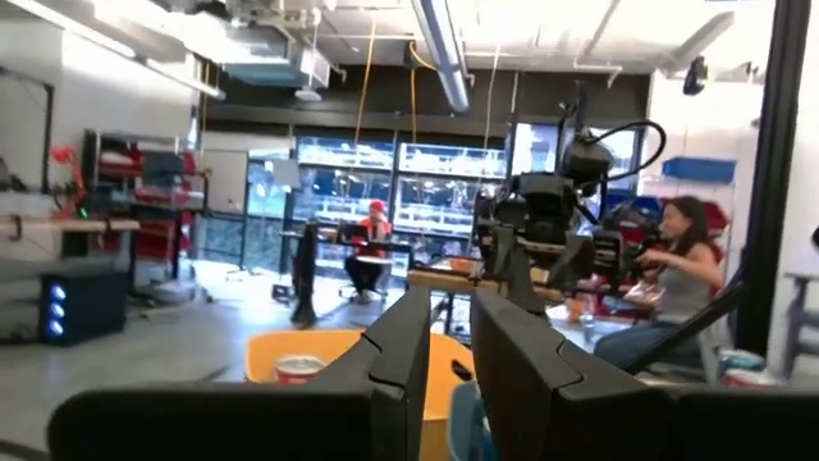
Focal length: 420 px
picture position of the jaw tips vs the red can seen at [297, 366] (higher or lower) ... higher
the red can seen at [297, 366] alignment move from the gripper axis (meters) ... 0.13 to the left, 0.22 down
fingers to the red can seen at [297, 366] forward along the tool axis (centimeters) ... 26
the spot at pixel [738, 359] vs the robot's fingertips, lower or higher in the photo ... lower
